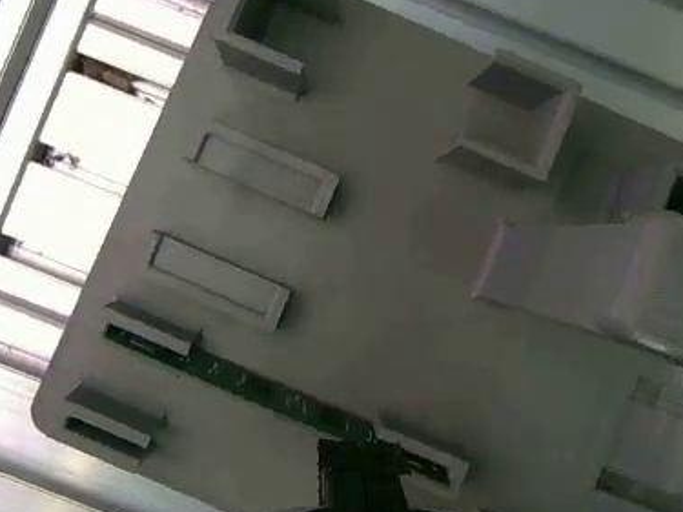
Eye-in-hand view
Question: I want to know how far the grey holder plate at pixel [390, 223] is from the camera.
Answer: 0.287 m from the camera.

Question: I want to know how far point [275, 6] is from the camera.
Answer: 0.281 m from the camera.

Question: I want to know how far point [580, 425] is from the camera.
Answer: 0.298 m from the camera.

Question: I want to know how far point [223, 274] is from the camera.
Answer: 0.274 m from the camera.

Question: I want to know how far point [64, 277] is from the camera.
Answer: 0.289 m from the camera.

